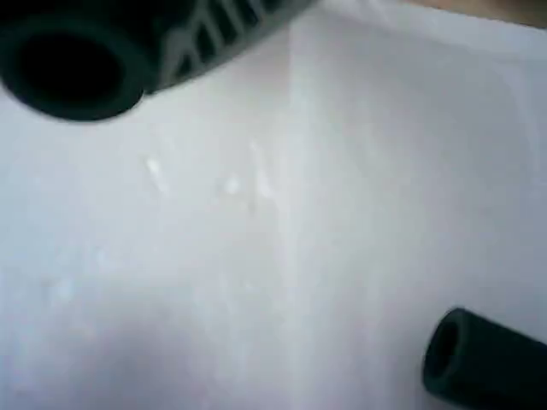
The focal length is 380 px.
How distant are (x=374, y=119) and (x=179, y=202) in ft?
0.343

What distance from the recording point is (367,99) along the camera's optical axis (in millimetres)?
172

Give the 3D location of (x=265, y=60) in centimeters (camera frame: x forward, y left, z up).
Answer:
(16.6, 0.8, 6.2)

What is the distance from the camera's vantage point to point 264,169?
18.9 centimetres

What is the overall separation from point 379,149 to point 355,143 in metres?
0.012

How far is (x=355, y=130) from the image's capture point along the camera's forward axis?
17.8 cm

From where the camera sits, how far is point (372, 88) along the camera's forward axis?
17.0cm

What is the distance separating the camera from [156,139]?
0.604 ft

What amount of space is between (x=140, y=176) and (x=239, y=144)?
54mm

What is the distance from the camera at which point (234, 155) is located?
0.186 meters

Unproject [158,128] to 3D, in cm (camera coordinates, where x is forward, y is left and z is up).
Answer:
(18.1, 5.8, 3.6)

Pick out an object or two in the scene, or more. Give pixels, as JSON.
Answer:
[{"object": "black sleeve", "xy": [69, 72]}]

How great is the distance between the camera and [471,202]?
0.628 feet

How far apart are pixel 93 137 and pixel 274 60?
0.309ft

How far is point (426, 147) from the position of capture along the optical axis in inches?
7.08
